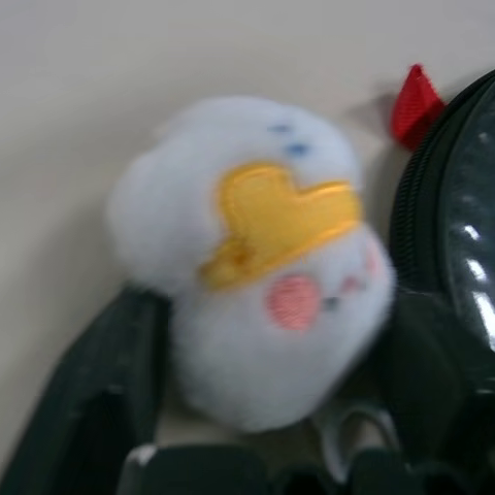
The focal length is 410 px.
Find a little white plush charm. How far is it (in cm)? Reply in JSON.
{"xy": [250, 259], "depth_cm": 7.5}
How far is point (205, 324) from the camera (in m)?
0.08
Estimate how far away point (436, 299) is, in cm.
8.4
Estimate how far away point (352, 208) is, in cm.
8.3
